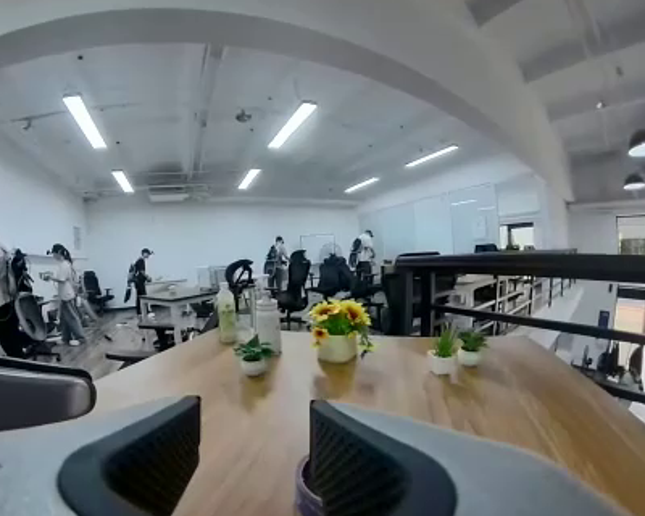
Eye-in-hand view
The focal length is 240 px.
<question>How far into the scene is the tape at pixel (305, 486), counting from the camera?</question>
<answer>0.20 m.</answer>
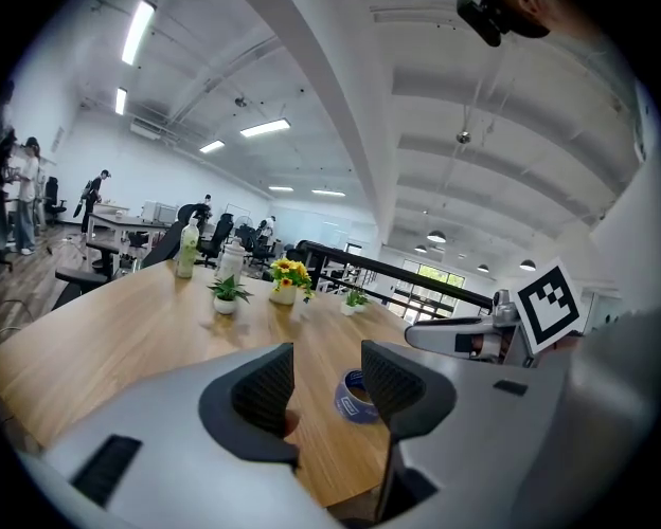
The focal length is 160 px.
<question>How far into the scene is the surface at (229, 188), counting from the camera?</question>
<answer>4.68 m.</answer>
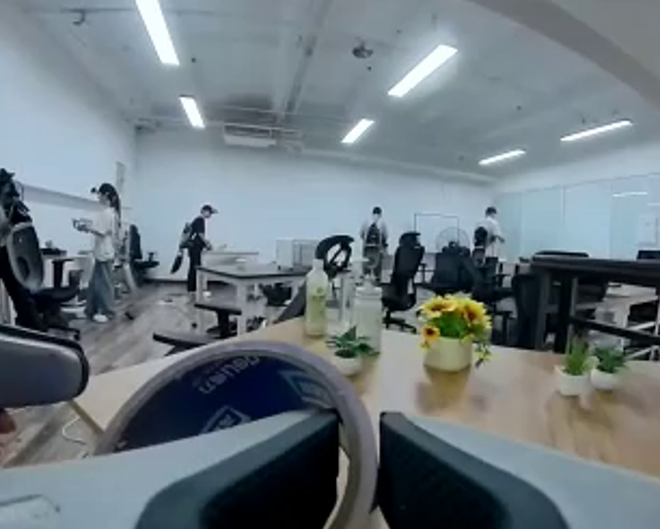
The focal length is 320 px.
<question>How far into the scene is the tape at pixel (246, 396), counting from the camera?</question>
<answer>0.13 m.</answer>
